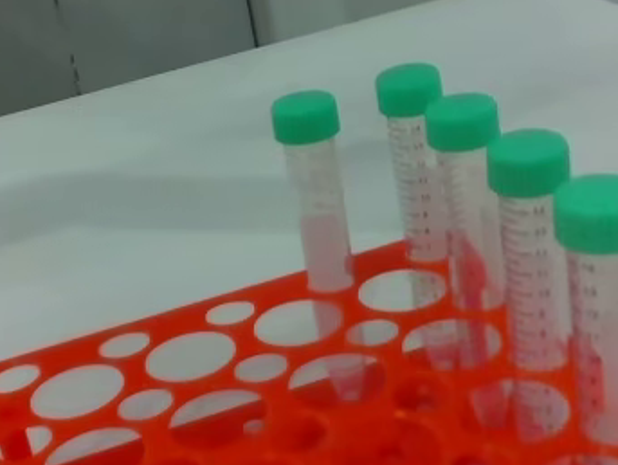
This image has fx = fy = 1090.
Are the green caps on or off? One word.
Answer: On
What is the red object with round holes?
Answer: It is a rack for holding tubes.
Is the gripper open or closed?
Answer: The gripper isn't visible.
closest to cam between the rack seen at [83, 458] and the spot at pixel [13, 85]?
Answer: The rack seen at [83, 458], I think.
